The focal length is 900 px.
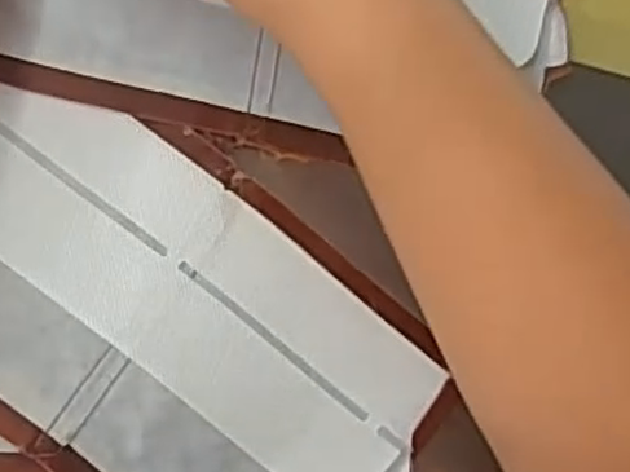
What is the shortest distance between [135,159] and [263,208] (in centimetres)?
5.0

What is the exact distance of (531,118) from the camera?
0.939 feet

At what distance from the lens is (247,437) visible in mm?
317

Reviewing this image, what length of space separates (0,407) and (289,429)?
10.5 cm

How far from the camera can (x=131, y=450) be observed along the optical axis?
0.971 ft

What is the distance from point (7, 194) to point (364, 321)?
13.8 cm

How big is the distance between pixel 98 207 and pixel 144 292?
0.112 feet

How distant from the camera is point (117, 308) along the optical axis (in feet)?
1.00

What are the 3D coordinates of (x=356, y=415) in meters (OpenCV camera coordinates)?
(0.014, 0.066, 0.335)

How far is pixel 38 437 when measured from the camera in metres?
0.28

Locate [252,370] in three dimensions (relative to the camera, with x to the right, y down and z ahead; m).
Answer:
(-0.023, 0.048, 0.321)

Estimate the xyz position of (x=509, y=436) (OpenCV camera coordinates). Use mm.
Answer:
(60, 65, 300)

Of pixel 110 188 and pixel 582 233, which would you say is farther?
pixel 110 188

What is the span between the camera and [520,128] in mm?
284

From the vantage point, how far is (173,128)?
325 millimetres

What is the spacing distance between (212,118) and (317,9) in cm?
7.3

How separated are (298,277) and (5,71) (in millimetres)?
128

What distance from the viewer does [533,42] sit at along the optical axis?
37.5 centimetres

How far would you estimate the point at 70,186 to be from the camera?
0.31 metres
